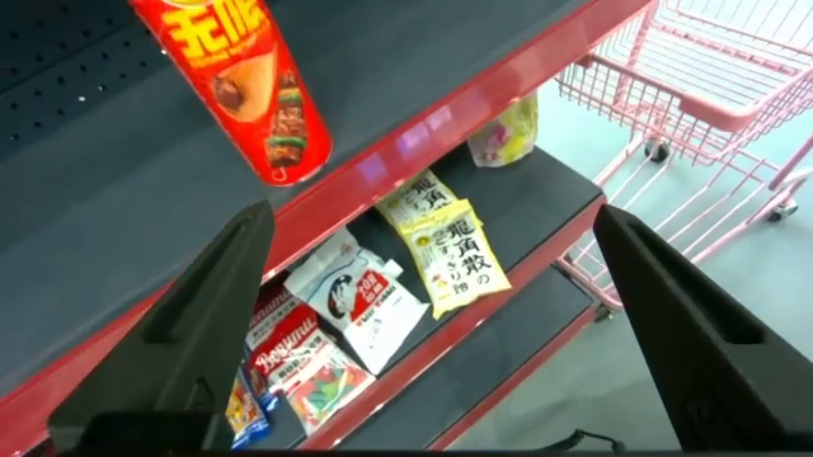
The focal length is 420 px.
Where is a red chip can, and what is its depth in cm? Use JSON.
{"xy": [249, 94], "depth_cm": 25.6}
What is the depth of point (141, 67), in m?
0.47
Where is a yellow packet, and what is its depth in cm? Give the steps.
Location: (461, 259)
Opposite edges: (419, 271), (487, 242)
Size in the image = sqrt((487 - 419)^2 + (271 - 242)^2) = 74 px
Real size: about 12.4 cm
Depth = focal length * real size / size in the image = 420 * 12.4 / 74 = 70.4 cm
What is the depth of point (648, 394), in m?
1.00
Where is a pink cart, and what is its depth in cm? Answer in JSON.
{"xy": [694, 104], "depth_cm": 55.7}
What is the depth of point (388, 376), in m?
0.65
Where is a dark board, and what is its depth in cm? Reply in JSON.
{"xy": [114, 217], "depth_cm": 35.6}
